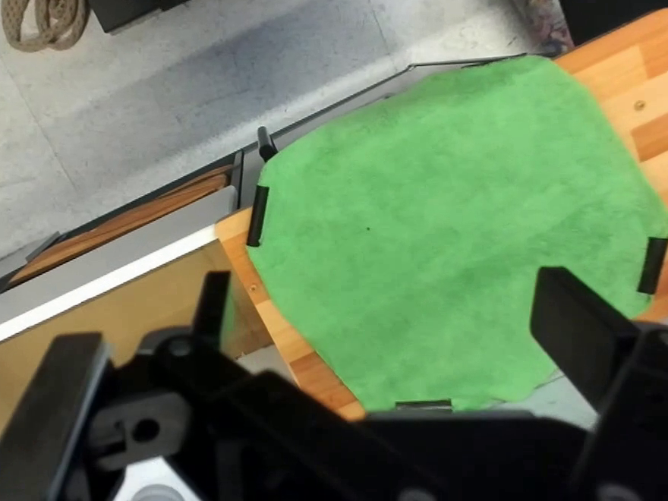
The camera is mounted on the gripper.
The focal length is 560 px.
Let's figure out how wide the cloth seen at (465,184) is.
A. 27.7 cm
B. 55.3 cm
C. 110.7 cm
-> A
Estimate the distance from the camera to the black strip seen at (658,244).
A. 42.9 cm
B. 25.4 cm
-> A
